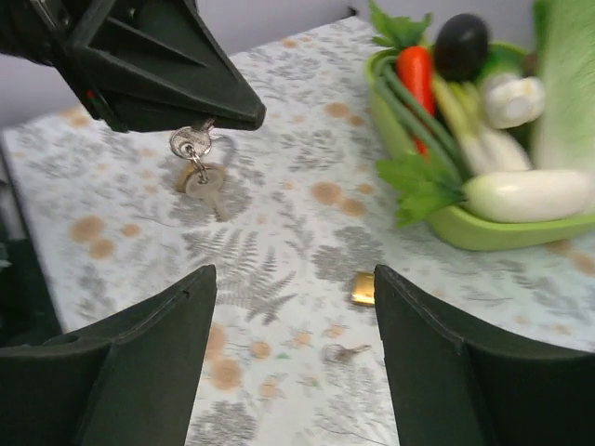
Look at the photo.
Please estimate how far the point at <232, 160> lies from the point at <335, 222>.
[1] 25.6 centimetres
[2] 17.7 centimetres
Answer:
[2] 17.7 centimetres
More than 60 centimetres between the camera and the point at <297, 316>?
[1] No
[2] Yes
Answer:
[1] No
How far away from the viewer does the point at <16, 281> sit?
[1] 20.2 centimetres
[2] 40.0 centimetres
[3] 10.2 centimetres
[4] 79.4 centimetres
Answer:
[2] 40.0 centimetres
